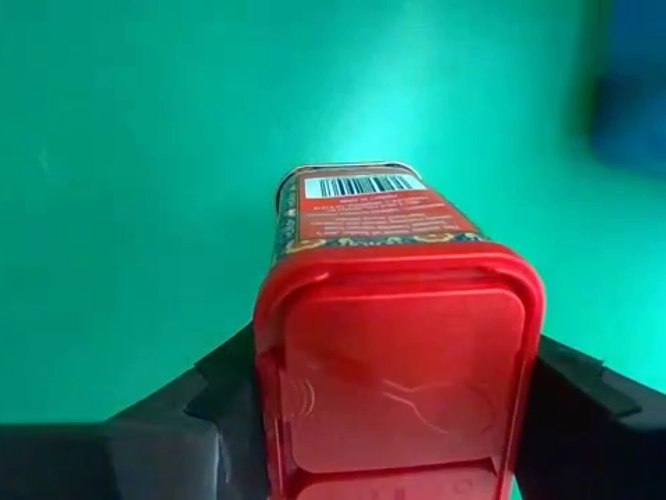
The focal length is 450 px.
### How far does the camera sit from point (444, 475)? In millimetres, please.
around 76 millimetres

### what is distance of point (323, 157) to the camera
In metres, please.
around 0.242 metres

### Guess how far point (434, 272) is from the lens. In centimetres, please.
around 6.2 centimetres

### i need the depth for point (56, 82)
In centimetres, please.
around 21.8 centimetres

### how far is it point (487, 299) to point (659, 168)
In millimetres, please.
around 247 millimetres

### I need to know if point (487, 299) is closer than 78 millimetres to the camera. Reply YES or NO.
YES

